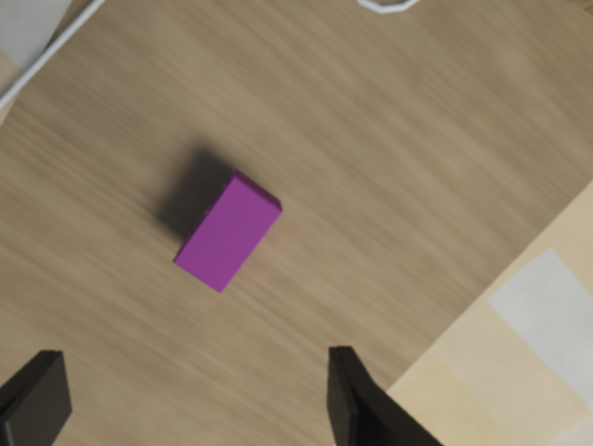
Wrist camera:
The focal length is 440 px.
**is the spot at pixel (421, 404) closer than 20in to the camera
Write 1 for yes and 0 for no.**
1

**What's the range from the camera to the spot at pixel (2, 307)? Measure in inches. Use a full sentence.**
From the lens, the spot at pixel (2, 307) is about 9.7in away.

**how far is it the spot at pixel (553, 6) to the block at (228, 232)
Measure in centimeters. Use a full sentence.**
Taking depth into account, the spot at pixel (553, 6) and the block at (228, 232) are 19.4cm apart.

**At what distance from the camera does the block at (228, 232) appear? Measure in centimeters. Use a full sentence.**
Relative to the camera, the block at (228, 232) sits at a depth of 21.5cm.

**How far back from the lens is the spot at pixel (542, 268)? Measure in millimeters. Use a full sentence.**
The distance from the camera to the spot at pixel (542, 268) is 268mm.

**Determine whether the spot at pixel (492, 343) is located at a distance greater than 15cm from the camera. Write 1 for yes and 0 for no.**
1

